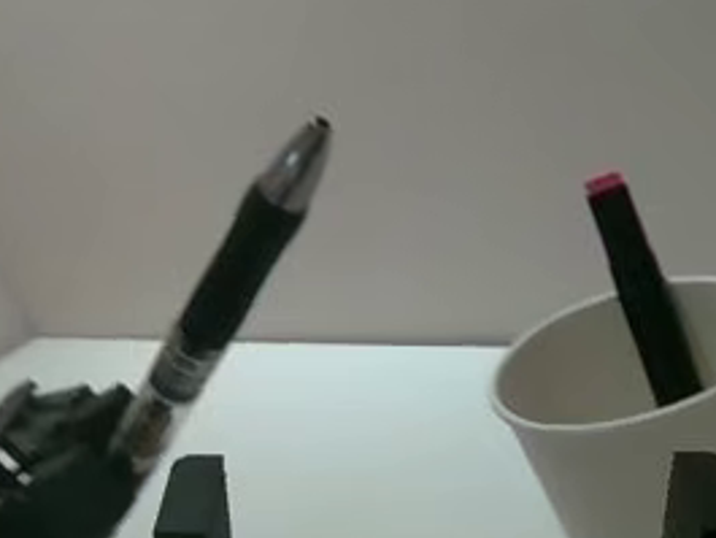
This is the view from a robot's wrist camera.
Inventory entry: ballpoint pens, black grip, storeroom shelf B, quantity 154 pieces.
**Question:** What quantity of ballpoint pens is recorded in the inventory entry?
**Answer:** The recorded quantity is 154 pieces.

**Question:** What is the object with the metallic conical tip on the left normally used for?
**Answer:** It is normally used for writing on paper.

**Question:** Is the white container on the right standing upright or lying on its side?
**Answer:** Standing upright

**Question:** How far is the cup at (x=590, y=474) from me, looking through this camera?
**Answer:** 289 mm

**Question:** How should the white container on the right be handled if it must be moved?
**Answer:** It should be gripped gently around its side and kept upright so that its contents do not fall out.

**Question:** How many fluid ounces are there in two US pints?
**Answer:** There are 32 US fluid ounces in two US pints.

